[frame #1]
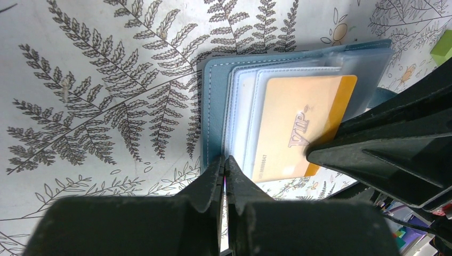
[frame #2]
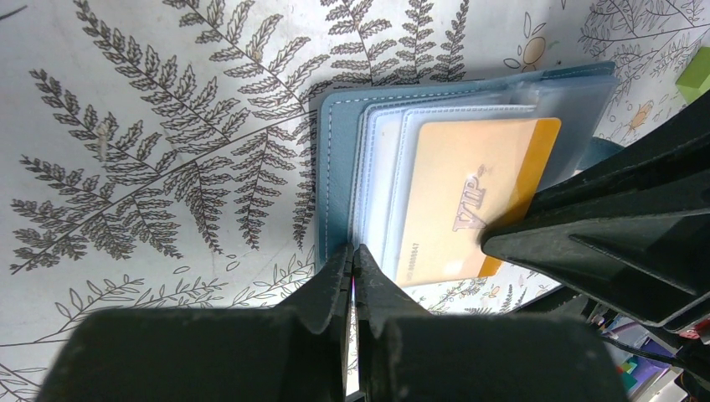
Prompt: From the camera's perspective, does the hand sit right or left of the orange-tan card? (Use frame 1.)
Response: left

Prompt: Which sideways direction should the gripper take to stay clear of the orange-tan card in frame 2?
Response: left

